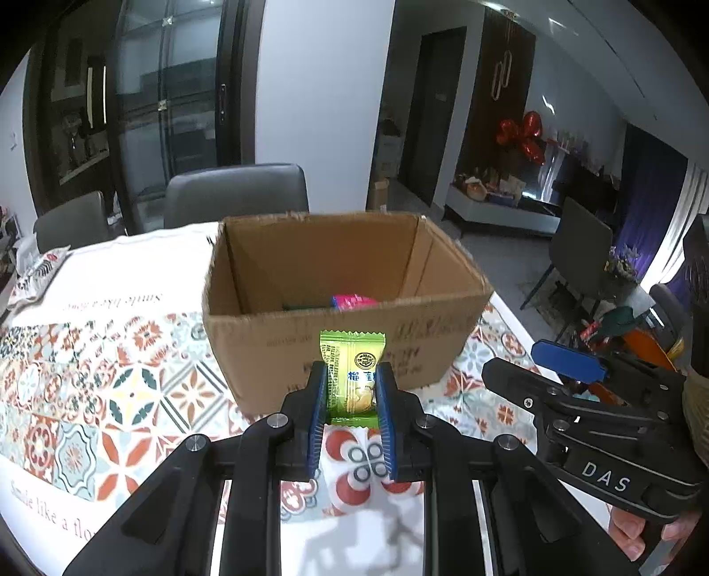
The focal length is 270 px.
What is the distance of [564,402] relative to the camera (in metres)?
0.08

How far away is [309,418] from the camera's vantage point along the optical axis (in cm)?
8.3

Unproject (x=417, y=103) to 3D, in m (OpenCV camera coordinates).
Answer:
(0.807, -2.404, 2.594)

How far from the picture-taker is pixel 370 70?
941mm

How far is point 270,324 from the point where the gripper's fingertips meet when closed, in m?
0.07

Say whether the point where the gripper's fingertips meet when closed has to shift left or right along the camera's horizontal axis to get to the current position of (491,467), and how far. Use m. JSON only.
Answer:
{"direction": "right", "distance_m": 0.042}

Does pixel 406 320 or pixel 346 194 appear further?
pixel 346 194

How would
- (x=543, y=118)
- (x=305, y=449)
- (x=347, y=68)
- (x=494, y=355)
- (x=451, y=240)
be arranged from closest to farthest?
(x=305, y=449) < (x=451, y=240) < (x=494, y=355) < (x=347, y=68) < (x=543, y=118)

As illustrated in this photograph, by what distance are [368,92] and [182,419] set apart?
1.41 m

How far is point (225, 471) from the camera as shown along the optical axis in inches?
2.57

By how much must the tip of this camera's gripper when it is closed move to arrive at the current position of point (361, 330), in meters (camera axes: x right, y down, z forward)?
(0.008, -0.014, 0.064)

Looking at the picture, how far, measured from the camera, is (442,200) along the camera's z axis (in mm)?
2526

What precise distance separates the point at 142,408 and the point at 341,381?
0.28 meters

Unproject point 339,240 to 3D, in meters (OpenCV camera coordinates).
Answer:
(-0.013, -0.069, 0.307)

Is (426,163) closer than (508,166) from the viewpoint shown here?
No

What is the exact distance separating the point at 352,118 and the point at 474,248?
1552 millimetres

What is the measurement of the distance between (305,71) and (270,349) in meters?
1.29

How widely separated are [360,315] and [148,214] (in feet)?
5.51

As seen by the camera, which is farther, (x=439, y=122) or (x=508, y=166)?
(x=439, y=122)

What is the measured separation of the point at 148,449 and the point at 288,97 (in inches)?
52.47

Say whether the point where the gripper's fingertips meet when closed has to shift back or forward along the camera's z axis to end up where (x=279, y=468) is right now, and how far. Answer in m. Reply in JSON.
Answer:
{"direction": "back", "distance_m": 0.065}

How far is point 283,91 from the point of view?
3.079 ft

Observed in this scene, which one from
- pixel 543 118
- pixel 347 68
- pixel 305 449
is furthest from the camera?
pixel 543 118

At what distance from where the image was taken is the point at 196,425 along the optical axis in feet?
0.78

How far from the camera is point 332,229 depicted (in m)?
0.29

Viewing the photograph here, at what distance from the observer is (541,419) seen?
8.6 cm

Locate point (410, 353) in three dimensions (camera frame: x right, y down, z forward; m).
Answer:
(0.053, 0.047, 0.238)
